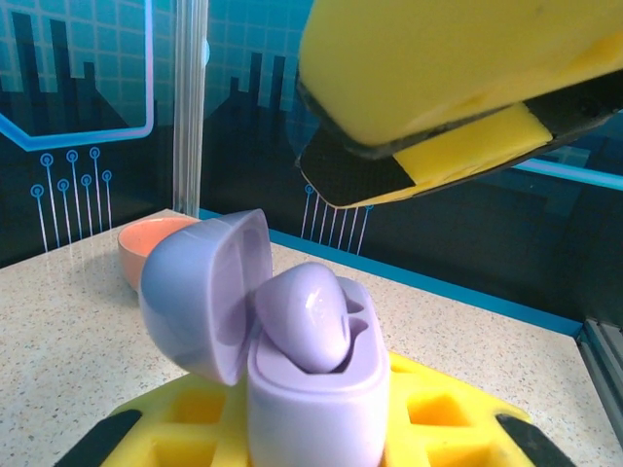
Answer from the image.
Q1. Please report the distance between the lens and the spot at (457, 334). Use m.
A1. 0.488 m

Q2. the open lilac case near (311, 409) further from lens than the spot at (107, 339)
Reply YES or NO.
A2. NO

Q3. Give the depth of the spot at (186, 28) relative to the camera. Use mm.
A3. 639 mm

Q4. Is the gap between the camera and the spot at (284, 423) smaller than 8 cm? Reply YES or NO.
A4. YES

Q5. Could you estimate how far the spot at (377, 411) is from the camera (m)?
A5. 0.048 m

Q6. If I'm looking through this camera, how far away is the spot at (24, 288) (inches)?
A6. 17.5 in

